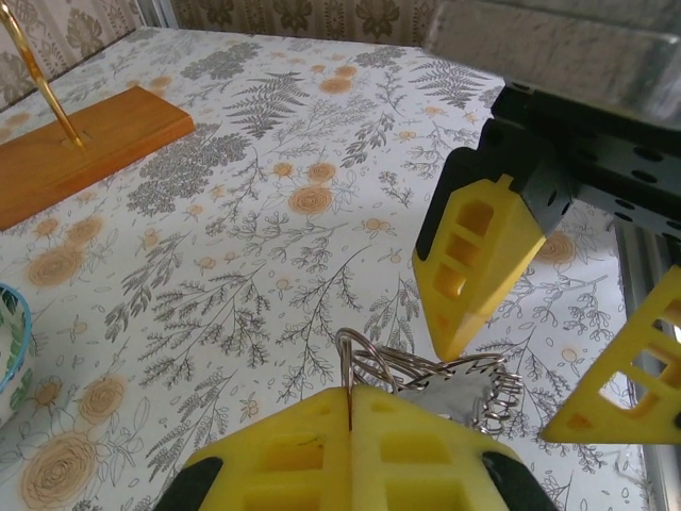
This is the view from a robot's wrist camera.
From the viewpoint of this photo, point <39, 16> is 0.559 m away.
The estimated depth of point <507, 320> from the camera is 0.282 m.
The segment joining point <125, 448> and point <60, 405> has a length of 0.058 m.
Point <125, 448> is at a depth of 0.240 m.
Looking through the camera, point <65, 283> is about 0.326 m away.
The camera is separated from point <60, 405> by 0.259 m.
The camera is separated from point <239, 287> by 0.314 m.
